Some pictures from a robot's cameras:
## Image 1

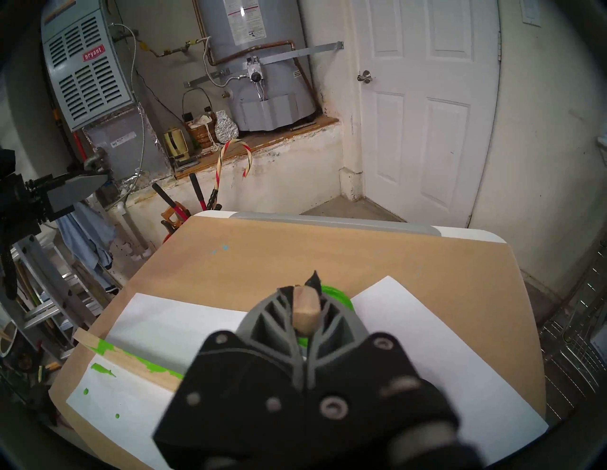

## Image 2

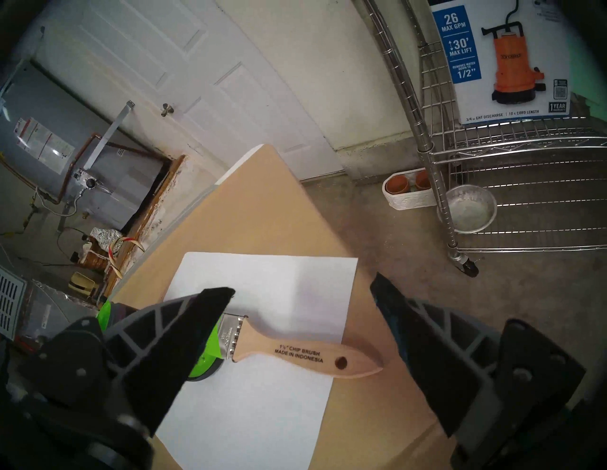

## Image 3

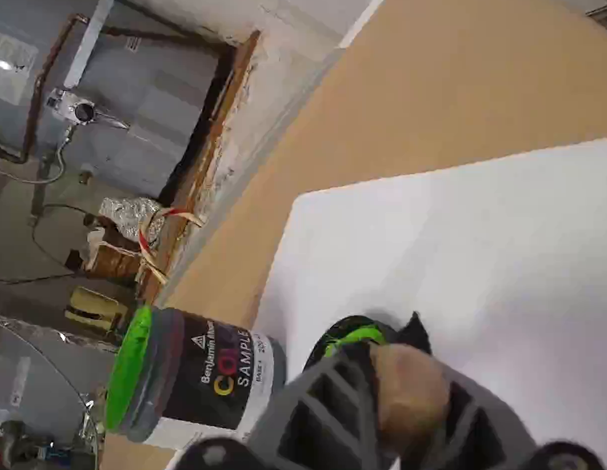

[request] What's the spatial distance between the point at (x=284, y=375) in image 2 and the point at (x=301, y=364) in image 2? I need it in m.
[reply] Close to 0.017 meters.
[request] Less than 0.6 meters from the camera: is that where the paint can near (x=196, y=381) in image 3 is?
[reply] Yes
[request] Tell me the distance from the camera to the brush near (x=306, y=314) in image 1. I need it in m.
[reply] About 0.099 meters.
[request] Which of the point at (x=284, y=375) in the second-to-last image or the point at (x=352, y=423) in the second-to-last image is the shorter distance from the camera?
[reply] The point at (x=352, y=423) in the second-to-last image, by the look of it.
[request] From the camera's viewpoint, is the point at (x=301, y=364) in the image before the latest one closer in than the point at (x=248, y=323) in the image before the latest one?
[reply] Yes
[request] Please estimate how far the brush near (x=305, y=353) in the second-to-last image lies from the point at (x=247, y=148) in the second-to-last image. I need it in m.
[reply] Close to 1.441 meters.
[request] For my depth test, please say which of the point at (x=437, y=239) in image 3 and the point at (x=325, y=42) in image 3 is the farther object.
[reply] The point at (x=325, y=42) in image 3 is deeper.
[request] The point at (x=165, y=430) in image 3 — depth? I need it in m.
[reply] I'd say 0.243 meters.
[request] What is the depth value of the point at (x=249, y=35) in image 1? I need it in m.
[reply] It's 1.167 meters away.
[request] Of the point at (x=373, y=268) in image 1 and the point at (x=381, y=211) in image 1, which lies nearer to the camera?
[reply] The closer one is the point at (x=373, y=268) in image 1.
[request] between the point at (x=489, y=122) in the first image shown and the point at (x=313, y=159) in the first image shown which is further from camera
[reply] It's the point at (x=313, y=159) in the first image shown.
